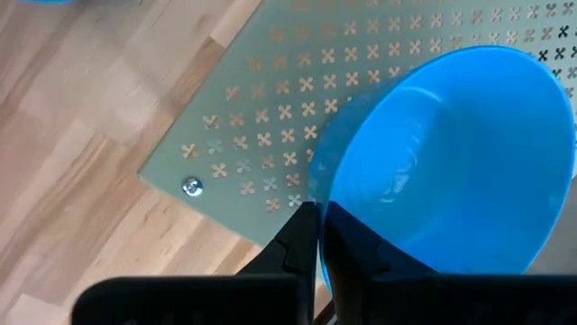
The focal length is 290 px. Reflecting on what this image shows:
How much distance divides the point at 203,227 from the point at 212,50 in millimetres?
167

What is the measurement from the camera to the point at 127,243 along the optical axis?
276 mm

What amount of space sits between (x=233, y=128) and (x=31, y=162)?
0.22 metres

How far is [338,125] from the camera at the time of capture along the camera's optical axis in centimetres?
12.8

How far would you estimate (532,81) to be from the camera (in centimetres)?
11.6

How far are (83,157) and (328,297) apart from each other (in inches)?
11.65

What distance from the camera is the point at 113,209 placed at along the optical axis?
264 mm

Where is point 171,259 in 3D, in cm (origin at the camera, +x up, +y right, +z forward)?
(-9.7, -12.2, 29.1)

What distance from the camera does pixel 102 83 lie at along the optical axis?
23.3 centimetres

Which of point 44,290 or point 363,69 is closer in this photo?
point 363,69

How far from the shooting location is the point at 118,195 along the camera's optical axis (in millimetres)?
261

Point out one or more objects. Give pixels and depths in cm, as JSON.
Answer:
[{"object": "blue bowl", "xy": [455, 162], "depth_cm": 15.9}]

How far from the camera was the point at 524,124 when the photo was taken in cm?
13.4

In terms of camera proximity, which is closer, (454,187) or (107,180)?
(454,187)

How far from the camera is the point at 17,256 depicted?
0.26 meters

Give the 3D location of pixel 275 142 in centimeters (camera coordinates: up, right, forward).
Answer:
(1.0, -0.8, 13.8)

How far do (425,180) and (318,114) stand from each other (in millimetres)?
73

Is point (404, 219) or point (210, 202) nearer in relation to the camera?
point (210, 202)
